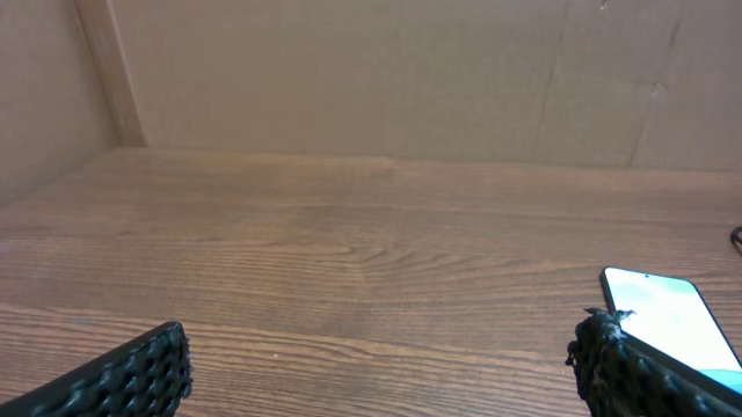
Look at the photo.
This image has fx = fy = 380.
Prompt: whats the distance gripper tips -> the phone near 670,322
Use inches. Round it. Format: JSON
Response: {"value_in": 13}

